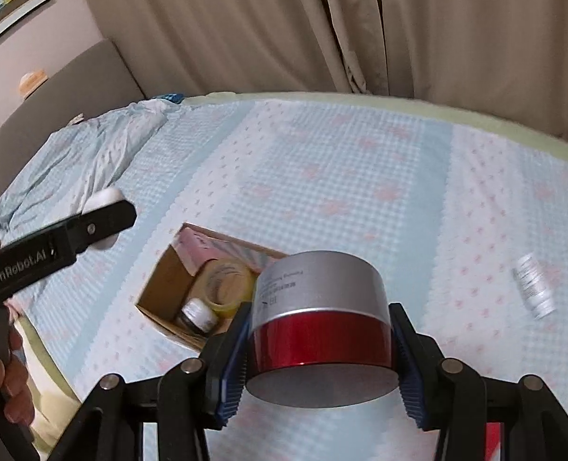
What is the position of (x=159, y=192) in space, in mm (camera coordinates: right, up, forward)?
(-337, 102, 727)

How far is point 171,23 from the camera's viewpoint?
87.3 cm

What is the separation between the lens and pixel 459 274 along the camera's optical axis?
0.398 m

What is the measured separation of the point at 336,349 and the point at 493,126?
75.7 cm

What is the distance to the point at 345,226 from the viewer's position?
510 millimetres

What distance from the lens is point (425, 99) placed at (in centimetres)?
71.0

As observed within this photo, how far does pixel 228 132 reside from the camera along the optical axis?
0.803m

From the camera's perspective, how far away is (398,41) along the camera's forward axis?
0.631 meters

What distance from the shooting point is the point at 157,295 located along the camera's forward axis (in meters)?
0.452

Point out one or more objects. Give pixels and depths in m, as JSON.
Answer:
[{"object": "tape roll", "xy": [224, 284], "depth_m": 0.487}, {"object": "pink carton", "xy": [198, 251], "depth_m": 0.517}, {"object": "crumpled light blue blanket", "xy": [83, 160], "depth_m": 0.867}, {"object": "small white-capped jar", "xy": [198, 313], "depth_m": 0.434}]

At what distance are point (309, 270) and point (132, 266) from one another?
0.610 metres

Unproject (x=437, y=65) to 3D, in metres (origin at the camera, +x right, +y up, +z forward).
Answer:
(0.388, 0.442, 0.589)

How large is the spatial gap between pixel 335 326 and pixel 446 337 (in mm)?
371

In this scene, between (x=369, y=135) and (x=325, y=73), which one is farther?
(x=325, y=73)

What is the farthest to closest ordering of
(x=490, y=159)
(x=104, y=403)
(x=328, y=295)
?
(x=490, y=159)
(x=328, y=295)
(x=104, y=403)

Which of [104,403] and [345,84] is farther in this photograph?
[345,84]

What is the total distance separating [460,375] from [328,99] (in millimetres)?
829

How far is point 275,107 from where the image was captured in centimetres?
81.3
